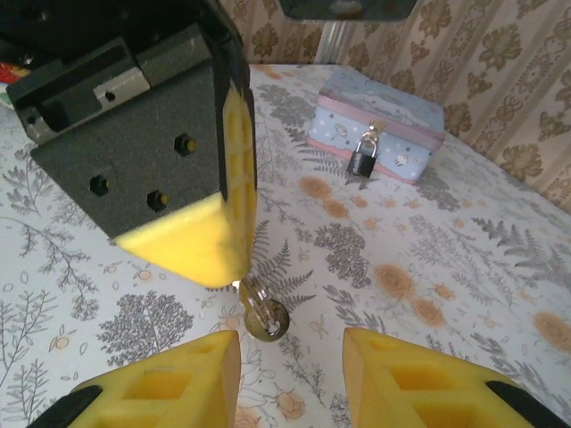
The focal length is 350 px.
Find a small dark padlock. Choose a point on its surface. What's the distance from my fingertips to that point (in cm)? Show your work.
Where the fingertips would meet: at (292, 346), depth ≈ 9.3 cm
Small dark padlock: at (361, 162), depth ≈ 46.0 cm
Ahead = object depth − fingertip depth = 46.0 − 9.3 = 36.7 cm
Right of the fingertips ≈ 9.6 cm
Down from the fingertips ≈ -10.3 cm
Distance = √(ahead² + right² + down²) = √(36.7² + 9.6² + (-10.3)²) = 39.3 cm
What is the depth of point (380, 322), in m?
0.304
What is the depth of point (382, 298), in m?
0.324
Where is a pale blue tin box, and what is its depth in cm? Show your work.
Location: (351, 100)
Edge pixels: (318, 101), (436, 150)
Span in pixels = √((436 − 318)² + (150 − 101)²) = 128 px
Real span ≈ 16.6 cm
Depth = focal length × real span ÷ span in pixels = 350 × 16.6 ÷ 128 = 45.4 cm
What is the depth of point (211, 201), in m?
0.094
